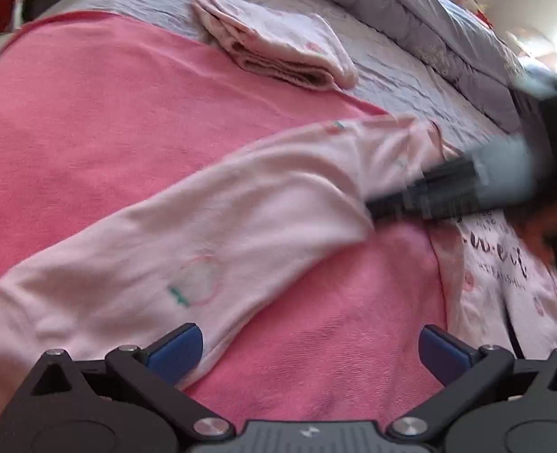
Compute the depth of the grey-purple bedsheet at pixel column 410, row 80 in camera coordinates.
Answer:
I'd estimate 652 mm.
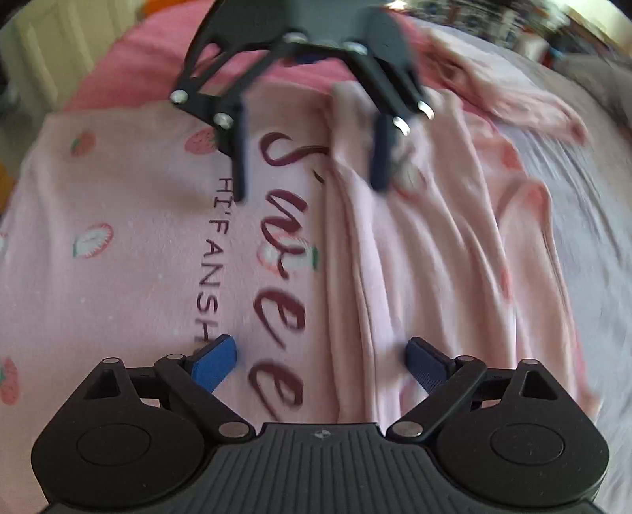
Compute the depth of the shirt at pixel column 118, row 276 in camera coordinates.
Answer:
I'd estimate 156 mm.
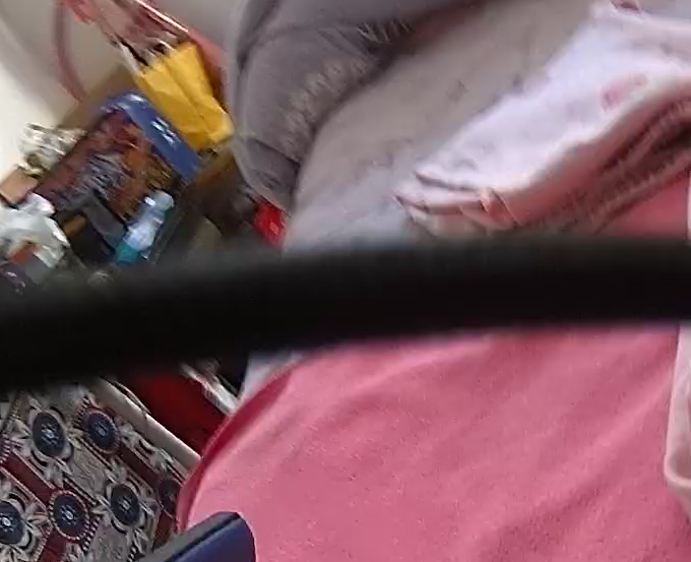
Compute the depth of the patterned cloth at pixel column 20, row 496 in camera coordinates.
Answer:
I'd estimate 1183 mm.
